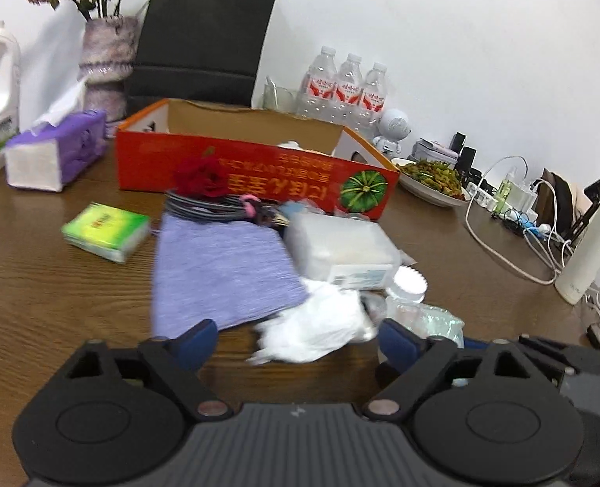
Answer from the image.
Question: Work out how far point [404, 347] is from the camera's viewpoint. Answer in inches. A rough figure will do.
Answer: 4 in

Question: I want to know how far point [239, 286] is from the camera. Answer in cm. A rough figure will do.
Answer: 18 cm

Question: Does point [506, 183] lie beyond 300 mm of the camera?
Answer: Yep

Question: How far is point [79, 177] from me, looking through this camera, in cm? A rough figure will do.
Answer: 29 cm

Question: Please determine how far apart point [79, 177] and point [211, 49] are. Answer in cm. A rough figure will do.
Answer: 34 cm

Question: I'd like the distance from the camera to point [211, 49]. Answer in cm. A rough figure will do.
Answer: 45 cm

